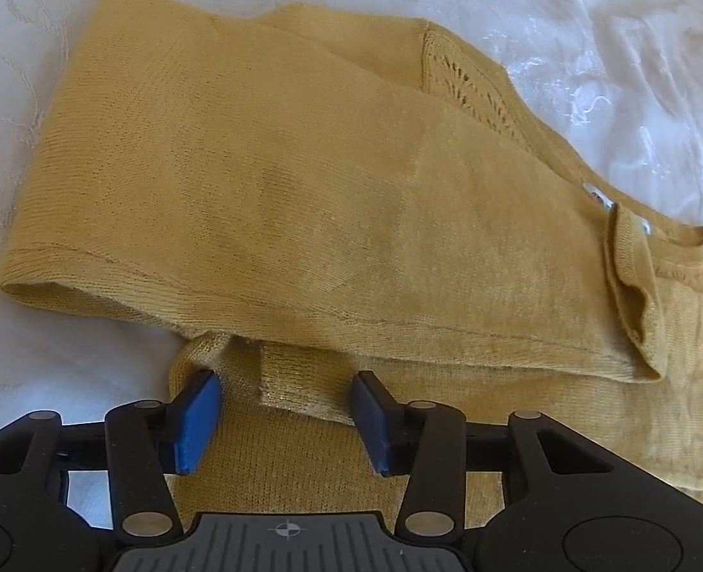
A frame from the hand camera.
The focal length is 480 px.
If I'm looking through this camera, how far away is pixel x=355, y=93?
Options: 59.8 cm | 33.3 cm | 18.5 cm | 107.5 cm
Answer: 18.5 cm
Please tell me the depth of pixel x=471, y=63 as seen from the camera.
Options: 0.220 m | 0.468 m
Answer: 0.220 m
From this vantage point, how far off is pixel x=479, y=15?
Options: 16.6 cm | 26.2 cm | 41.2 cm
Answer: 26.2 cm
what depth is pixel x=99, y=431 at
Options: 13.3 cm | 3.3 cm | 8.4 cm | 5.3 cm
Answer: 8.4 cm
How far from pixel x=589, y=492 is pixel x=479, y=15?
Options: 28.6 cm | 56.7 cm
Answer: 28.6 cm
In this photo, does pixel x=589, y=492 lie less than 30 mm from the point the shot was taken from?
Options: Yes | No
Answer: No
